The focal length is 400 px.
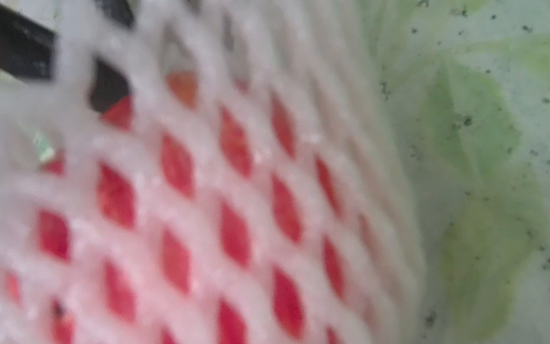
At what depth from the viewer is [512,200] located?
112 millimetres

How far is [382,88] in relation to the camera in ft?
0.428

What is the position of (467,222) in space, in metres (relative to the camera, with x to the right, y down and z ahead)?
(0.052, 0.013, 0.112)

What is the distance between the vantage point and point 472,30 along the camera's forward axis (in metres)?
0.130

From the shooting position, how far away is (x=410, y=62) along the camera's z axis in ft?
0.430

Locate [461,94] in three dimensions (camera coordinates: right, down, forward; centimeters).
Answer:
(5.5, -2.1, 12.4)

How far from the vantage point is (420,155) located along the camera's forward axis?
0.397 ft

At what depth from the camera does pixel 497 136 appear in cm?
11.8

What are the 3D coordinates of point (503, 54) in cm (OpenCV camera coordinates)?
(6.7, -3.2, 12.5)

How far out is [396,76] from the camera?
13.1cm

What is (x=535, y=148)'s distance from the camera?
0.115 metres

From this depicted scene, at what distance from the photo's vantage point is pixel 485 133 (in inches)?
4.68
